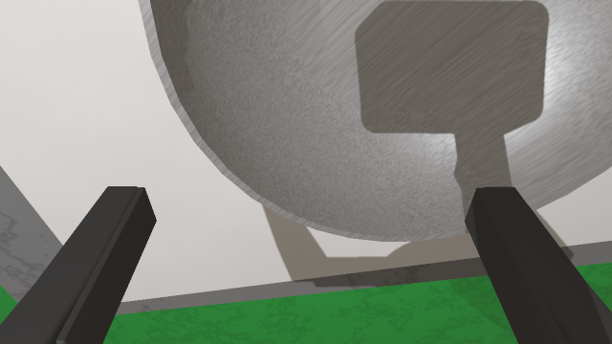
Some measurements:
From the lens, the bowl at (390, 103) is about 17 centimeters away.
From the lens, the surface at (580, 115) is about 14 centimeters away.
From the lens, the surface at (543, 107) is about 15 centimeters away.
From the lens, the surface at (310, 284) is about 25 centimeters away.
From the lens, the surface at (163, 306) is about 26 centimeters away.
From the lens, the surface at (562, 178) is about 14 centimeters away.
